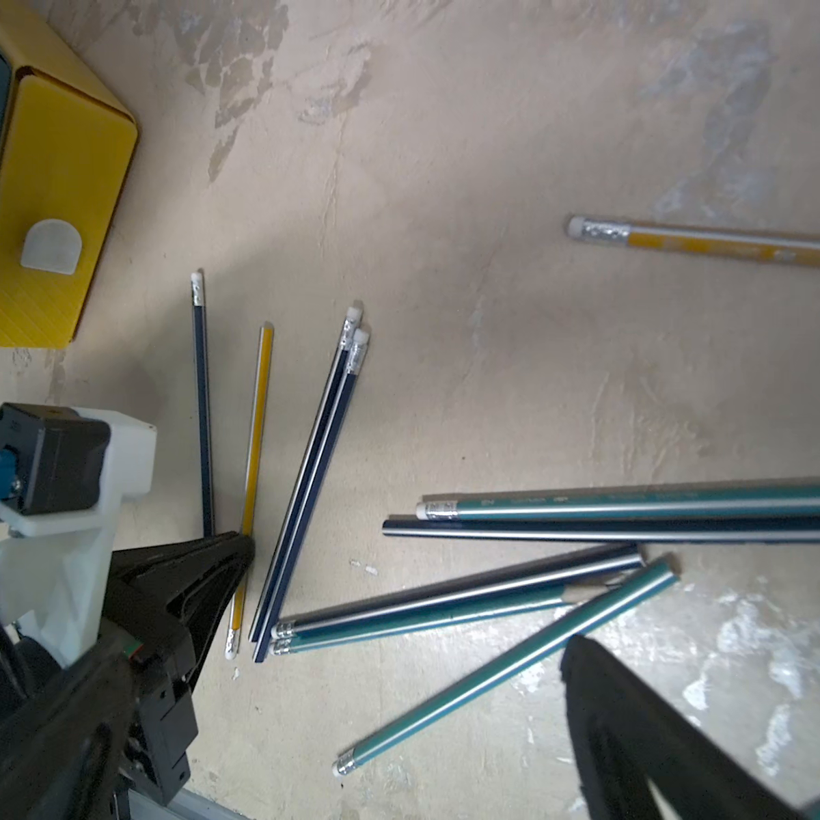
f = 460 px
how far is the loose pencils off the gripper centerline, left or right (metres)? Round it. From here, 0.06 m to the right.
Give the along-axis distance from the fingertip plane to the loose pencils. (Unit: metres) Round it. 0.06 m along the approach axis.
